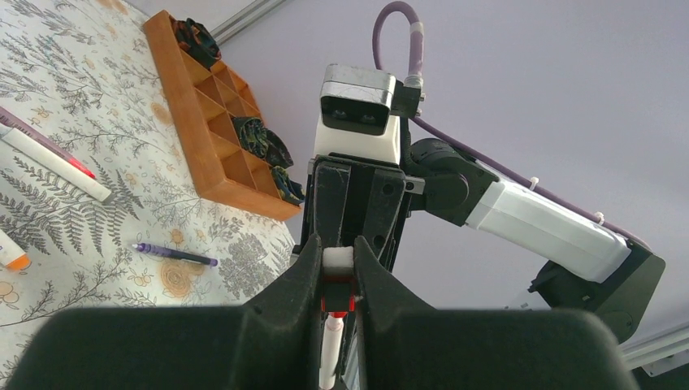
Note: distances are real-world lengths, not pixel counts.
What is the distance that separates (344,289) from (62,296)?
0.253m

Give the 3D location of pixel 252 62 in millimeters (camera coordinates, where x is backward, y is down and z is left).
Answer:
(-821, -323, 222)

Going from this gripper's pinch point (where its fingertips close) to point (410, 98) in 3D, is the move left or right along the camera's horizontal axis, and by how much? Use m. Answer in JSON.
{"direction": "right", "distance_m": 0.041}

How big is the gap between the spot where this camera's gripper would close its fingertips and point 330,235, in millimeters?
73

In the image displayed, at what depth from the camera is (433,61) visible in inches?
29.81

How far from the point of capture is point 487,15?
735mm

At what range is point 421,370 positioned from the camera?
3.7 cm

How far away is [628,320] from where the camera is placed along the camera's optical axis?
14.48 inches

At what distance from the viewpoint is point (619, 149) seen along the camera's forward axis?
2.316 feet

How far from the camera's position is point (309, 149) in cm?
80.8

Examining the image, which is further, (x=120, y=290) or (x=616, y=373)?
(x=120, y=290)

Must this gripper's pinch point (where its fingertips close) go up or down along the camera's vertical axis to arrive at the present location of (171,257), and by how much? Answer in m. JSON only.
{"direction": "down", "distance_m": 0.045}

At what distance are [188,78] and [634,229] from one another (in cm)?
89.2

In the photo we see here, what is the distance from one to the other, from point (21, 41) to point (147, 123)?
5.71 inches

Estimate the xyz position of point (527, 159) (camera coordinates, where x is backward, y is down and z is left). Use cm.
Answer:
(-73.5, -8.3, -38.4)

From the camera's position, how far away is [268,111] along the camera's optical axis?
82.0cm

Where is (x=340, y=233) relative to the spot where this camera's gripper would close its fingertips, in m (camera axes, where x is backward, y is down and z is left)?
(-0.082, 0.004, 0.001)

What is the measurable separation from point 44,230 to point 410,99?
29.4 cm

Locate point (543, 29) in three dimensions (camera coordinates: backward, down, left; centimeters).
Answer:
(-71.7, -35.1, -41.0)

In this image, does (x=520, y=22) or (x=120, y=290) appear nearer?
(x=120, y=290)

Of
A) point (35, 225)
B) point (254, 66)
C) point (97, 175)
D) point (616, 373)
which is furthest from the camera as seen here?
point (254, 66)

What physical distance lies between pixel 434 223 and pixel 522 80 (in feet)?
1.162

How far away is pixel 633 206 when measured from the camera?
70.8 centimetres

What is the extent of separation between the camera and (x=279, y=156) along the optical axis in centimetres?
68.4

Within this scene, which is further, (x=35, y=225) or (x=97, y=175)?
(x=97, y=175)

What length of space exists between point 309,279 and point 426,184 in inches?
8.48

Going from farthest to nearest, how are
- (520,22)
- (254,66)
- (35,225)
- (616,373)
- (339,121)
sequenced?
(254,66) > (520,22) > (35,225) > (339,121) > (616,373)
